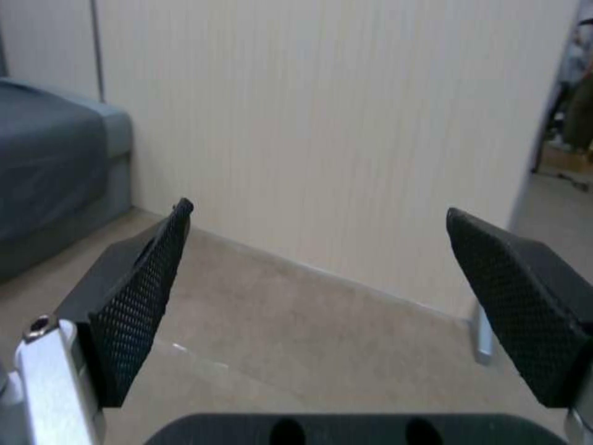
(1) Can you tell me which is farther away, the point at 431,64 or the point at 357,292?
[a] the point at 431,64
[b] the point at 357,292
Solution: [b] the point at 357,292
(2) Compute the depth of the point at 430,204 in camera coordinates.
[a] 10.8 inches
[b] 60.8 inches
[c] 34.2 inches
[d] 19.3 inches
Solution: [c] 34.2 inches
(3) Now determine: the point at 105,83 or the point at 437,236, which is farther from the camera?
[a] the point at 437,236
[b] the point at 105,83
Solution: [b] the point at 105,83
